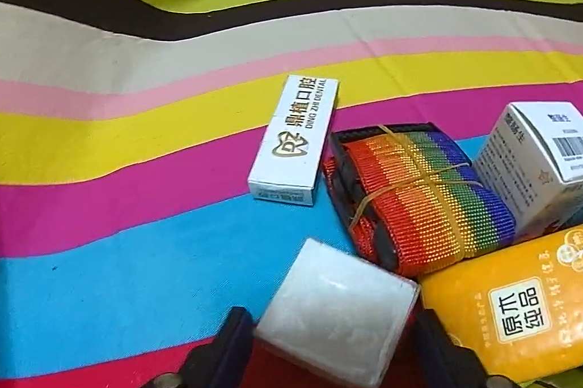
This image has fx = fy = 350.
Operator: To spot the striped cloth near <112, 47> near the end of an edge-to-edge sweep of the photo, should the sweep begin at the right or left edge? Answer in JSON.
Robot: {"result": "right"}
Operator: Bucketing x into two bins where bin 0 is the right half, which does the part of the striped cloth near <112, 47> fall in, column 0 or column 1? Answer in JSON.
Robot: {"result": "column 1"}
